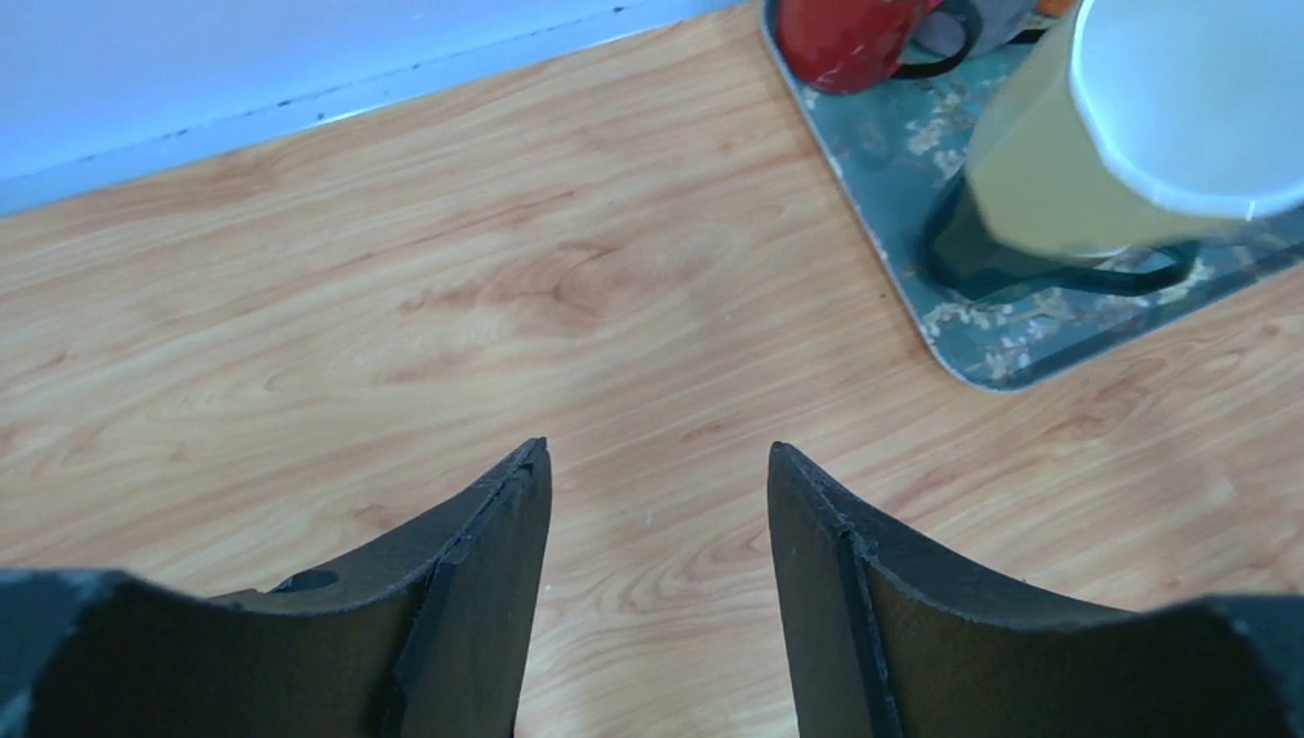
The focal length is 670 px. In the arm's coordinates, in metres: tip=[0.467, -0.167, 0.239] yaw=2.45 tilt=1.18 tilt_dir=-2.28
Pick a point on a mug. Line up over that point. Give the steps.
Mug: pixel (844, 37)
Going straight down, the gripper lands at: (636, 521)
Gap right in the picture ≈ 0.112 m
Gap up in the picture ≈ 0.268 m
Picture right, in the arm's axes = (cos(yaw), sin(yaw)) = (cos(2.45), sin(2.45)) = (-0.770, 0.638)
Picture up, in the arm's axes = (-sin(yaw), cos(yaw)) = (-0.638, -0.770)
Move = gap right × picture right + gap up × picture up = 0.112 × (-0.770, 0.638) + 0.268 × (-0.638, -0.770) = (-0.257, -0.135) m
Target = tip + move = (0.467, -0.167) + (-0.257, -0.135) = (0.210, -0.302) m
Distance to move = √((-0.257)² + (-0.135)²) = 0.290 m
Lined up already (within 0.02 m)? 0.290 ≥ 0.02, so no
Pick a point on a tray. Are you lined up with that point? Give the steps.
Tray: pixel (894, 129)
Going straight down, the gripper lands at: (636, 521)
Gap right in the picture ≈ 0.161 m
Gap up in the picture ≈ 0.248 m
Picture right, in the arm's axes = (cos(yaw), sin(yaw)) = (cos(2.45), sin(2.45)) = (-0.770, 0.638)
Picture up, in the arm's axes = (-sin(yaw), cos(yaw)) = (-0.638, -0.770)
Move = gap right × picture right + gap up × picture up = 0.161 × (-0.770, 0.638) + 0.248 × (-0.638, -0.770) = (-0.282, -0.088) m
Target = tip + move = (0.467, -0.167) + (-0.282, -0.088) = (0.185, -0.255) m
Distance to move = √((-0.282)² + (-0.088)²) = 0.295 m
Lined up (within 0.02 m)? 0.295 ≥ 0.02, so no
